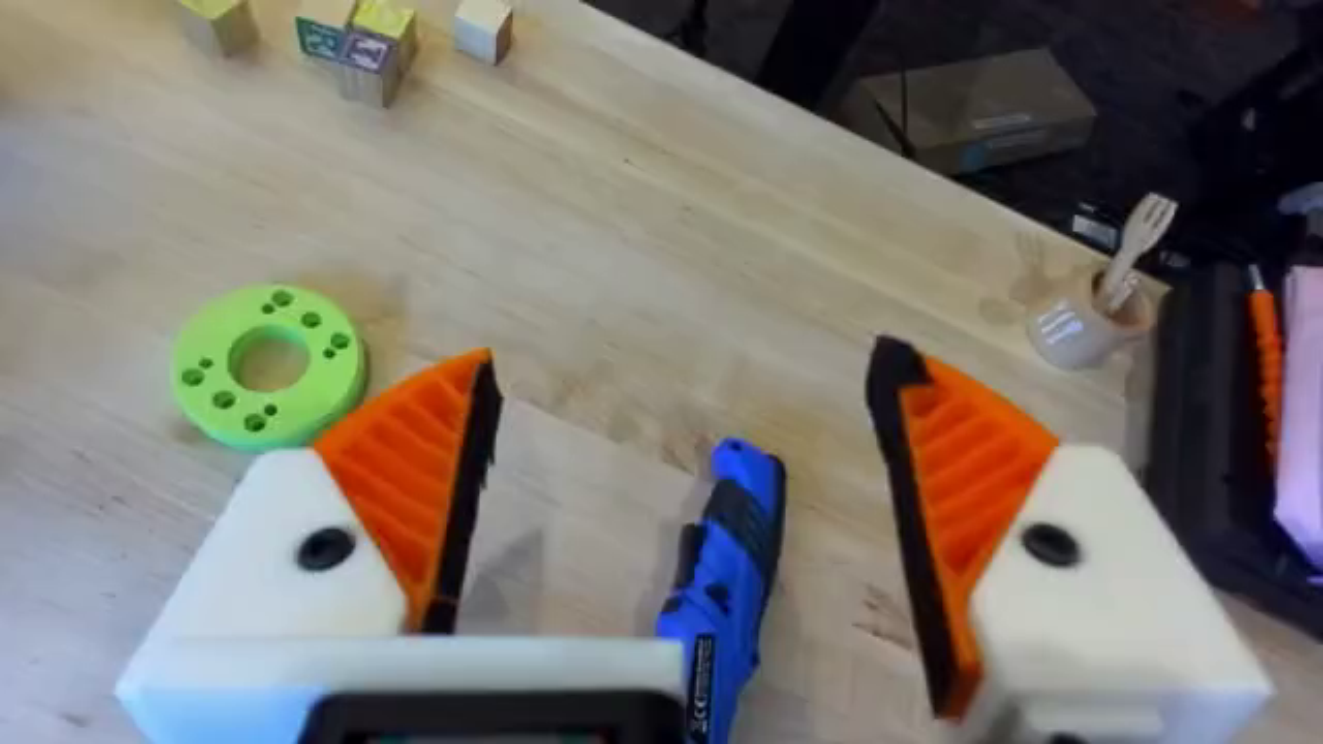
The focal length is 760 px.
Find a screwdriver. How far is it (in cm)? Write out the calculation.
Position in the image: (718, 569)
Endpoints: (674, 582), (767, 601)
Size in pixels = √((767 − 674)² + (601 − 582)²) = 95 px
Physical size ≈ 4.8 cm
Distance from the camera = focal length × physical size / size in pixels = 760 × 4.8 / 95 = 38.4 cm
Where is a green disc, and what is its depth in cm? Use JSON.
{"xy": [269, 366], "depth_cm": 39.5}
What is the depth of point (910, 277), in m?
0.548
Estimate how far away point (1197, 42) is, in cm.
257.0
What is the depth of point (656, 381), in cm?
45.8
